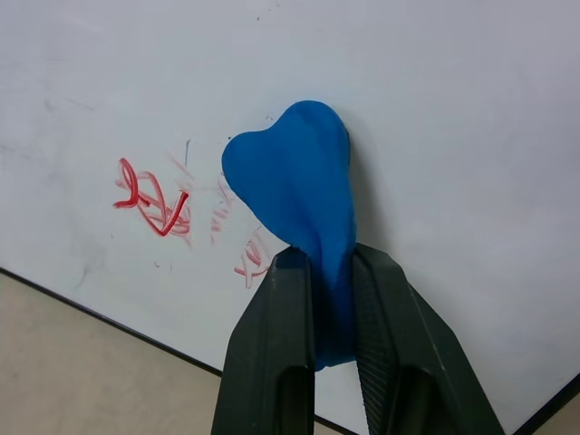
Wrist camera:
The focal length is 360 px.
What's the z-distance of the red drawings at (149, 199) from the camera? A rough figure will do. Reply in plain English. The camera sees the red drawings at (149, 199) at a depth of 135 millimeters.
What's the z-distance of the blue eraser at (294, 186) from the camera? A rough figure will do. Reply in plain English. The camera sees the blue eraser at (294, 186) at a depth of 91 millimeters.
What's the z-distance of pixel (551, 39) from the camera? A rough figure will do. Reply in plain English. The camera sees pixel (551, 39) at a depth of 79 millimeters.
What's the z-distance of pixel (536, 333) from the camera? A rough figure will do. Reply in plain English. The camera sees pixel (536, 333) at a depth of 114 millimeters.
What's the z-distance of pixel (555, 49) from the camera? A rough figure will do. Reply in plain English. The camera sees pixel (555, 49) at a depth of 80 millimeters.
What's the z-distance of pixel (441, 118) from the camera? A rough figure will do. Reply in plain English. The camera sees pixel (441, 118) at a depth of 93 millimeters.
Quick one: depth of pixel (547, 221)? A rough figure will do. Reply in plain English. In this image, the depth of pixel (547, 221) is roughly 97 millimeters.
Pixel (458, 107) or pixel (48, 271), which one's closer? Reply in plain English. From the camera's viewpoint, the closer of pixel (48, 271) and pixel (458, 107) is pixel (458, 107).
